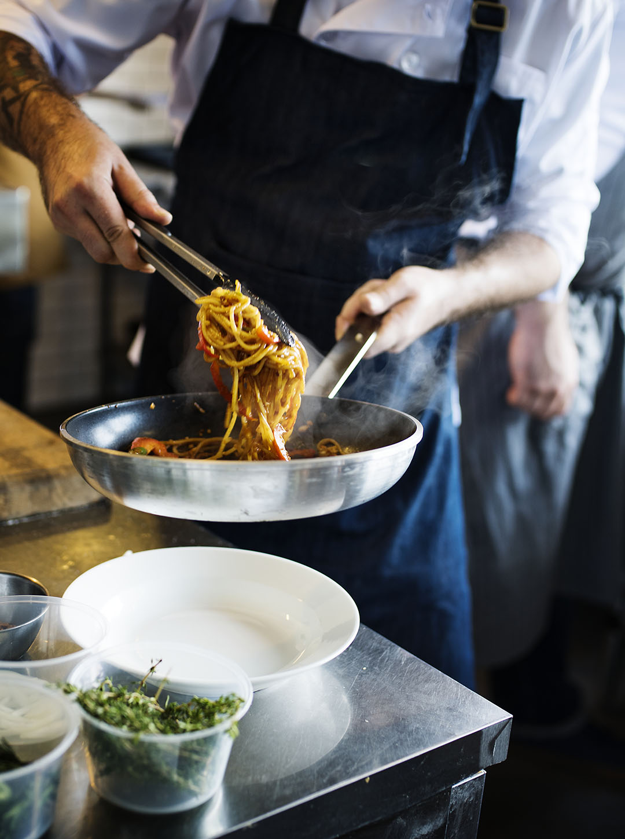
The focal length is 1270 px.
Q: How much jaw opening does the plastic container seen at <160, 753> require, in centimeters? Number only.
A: 11.1
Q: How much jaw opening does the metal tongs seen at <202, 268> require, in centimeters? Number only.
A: 3.4
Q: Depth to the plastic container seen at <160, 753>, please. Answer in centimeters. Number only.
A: 79.9
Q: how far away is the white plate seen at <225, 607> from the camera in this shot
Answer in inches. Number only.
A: 40.8
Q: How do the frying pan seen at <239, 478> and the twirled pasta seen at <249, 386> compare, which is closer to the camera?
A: frying pan
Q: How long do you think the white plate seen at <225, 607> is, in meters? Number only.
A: 0.229
